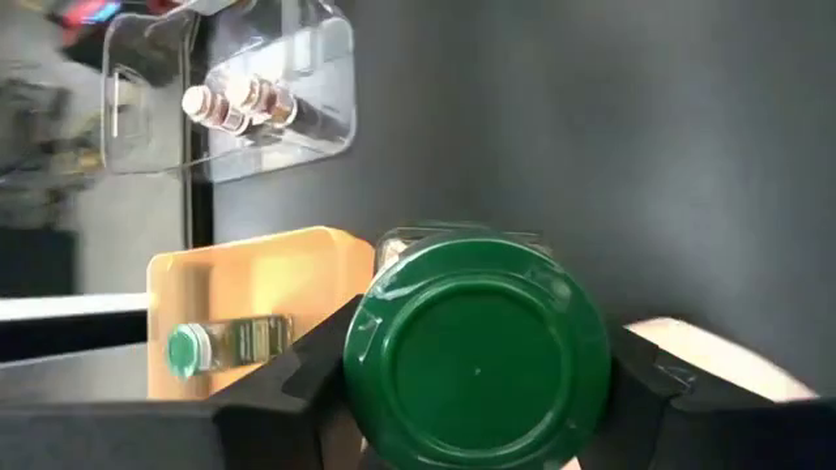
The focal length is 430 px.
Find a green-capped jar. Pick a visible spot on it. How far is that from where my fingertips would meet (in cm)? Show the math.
Where the fingertips would meet: pixel (460, 312), depth ≈ 11.0 cm
Green-capped jar: pixel (477, 366), depth ≈ 7.0 cm
Ahead = object depth − fingertip depth = 7.0 − 11.0 = -4.0 cm
Right of the fingertips ≈ -0.1 cm
Down from the fingertips ≈ 0.2 cm
Straight-line distance = √(ahead² + right² + down²) = √((-4.0)² + (-0.1)² + 0.2²) = 4.0 cm
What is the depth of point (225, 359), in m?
0.358
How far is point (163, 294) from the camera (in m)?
0.451
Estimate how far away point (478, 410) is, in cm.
7.0
